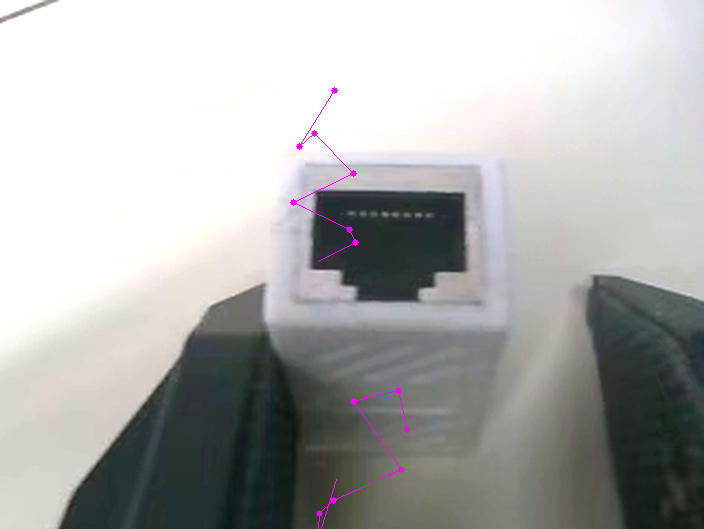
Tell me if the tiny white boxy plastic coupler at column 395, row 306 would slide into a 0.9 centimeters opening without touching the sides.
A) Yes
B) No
B
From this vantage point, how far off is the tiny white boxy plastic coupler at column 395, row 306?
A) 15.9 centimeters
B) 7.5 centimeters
B
